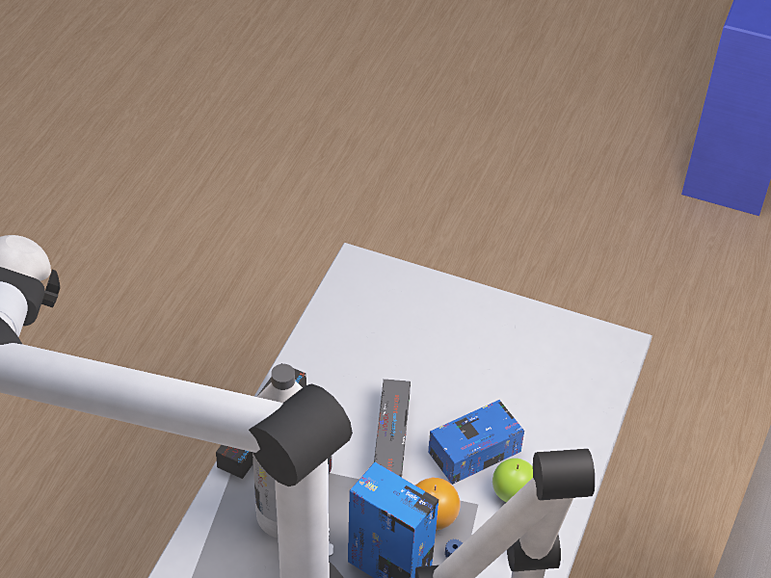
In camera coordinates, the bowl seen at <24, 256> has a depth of 1.89 metres.
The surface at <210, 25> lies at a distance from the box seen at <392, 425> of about 2.00 metres.
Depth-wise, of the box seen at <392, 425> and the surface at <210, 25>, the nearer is the box seen at <392, 425>.
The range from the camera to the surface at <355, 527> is 1.90 metres.
